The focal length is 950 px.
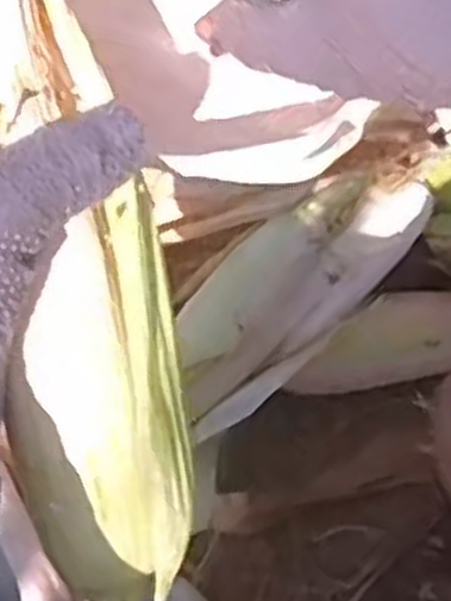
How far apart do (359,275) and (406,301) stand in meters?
0.045

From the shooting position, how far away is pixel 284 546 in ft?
2.254

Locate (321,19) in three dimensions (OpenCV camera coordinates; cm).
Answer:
(3.0, -8.8, 30.1)

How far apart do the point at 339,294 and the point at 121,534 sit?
0.400 meters

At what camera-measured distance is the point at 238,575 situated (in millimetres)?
670

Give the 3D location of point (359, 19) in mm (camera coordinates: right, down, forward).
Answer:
(41, -87, 297)

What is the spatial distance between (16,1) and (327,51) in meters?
0.100

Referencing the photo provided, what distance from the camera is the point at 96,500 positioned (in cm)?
28.2

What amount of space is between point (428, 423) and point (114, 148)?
50.1cm

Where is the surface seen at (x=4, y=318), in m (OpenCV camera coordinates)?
(-0.058, 0.005, 0.246)

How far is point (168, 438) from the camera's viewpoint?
287 mm

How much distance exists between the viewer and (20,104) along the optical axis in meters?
0.272

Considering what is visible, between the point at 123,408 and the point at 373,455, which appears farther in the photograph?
the point at 373,455

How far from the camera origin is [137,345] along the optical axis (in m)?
0.286

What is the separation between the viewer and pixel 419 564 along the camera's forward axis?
0.666 metres

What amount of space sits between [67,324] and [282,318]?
371mm

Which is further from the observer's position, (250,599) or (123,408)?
(250,599)

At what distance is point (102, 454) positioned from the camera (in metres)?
0.279

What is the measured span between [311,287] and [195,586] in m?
0.218

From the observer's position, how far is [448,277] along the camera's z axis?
69.4cm
